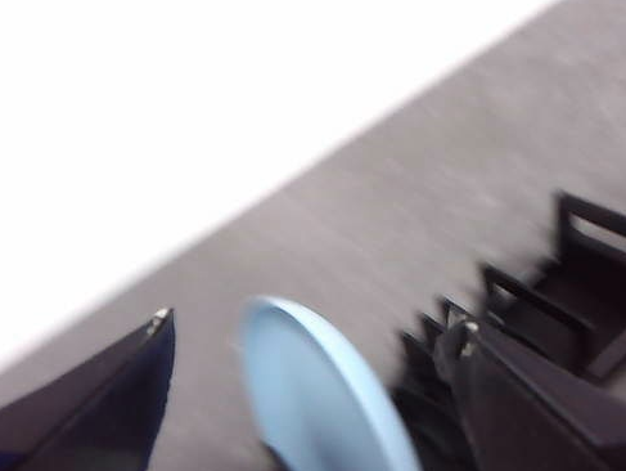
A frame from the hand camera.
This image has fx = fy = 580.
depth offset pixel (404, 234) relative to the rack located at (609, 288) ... 154mm
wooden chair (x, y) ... wooden chair not found
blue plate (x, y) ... (327, 417)
